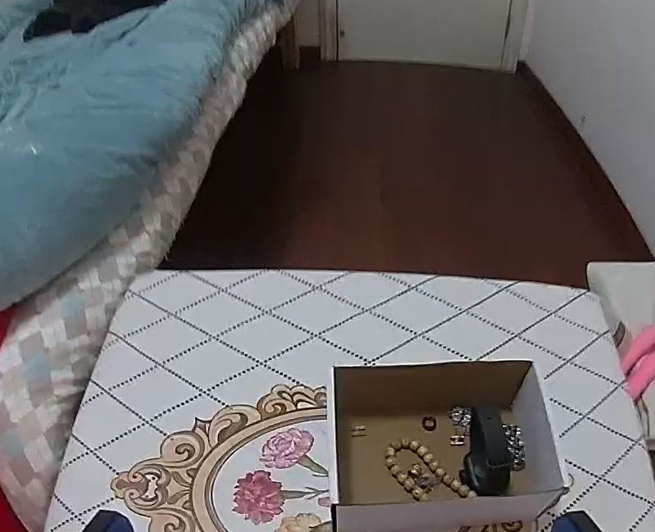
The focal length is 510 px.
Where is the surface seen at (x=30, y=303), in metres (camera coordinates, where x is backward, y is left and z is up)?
(-0.489, 0.329, -0.027)

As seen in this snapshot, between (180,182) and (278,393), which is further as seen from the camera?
(180,182)

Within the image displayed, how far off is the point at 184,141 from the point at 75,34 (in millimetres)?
820

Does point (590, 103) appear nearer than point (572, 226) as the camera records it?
No

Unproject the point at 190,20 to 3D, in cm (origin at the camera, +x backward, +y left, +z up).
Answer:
(-94.7, 28.3, 53.1)

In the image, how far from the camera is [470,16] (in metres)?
2.013

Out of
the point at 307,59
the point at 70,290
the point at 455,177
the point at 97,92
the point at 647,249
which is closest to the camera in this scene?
the point at 70,290

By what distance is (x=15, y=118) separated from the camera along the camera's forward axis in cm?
75.2

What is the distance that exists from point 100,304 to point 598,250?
4.119 feet

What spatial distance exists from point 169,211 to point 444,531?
1.796 ft

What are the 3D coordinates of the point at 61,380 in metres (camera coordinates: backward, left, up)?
(-0.458, 0.277, -0.107)

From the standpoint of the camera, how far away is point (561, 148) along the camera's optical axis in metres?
1.670

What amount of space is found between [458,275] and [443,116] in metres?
0.854

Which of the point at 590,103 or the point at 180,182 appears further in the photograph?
the point at 590,103

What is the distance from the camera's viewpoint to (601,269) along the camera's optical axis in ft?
2.956

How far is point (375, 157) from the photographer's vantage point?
156.2cm

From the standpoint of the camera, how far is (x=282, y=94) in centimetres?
192.9

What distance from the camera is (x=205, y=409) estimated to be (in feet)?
1.418

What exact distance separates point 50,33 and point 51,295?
1.153 metres

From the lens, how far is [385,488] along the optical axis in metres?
0.373

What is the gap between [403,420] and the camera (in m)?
0.418

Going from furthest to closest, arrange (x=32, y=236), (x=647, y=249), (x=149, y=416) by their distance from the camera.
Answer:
(x=647, y=249), (x=32, y=236), (x=149, y=416)

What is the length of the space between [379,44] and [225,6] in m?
1.229
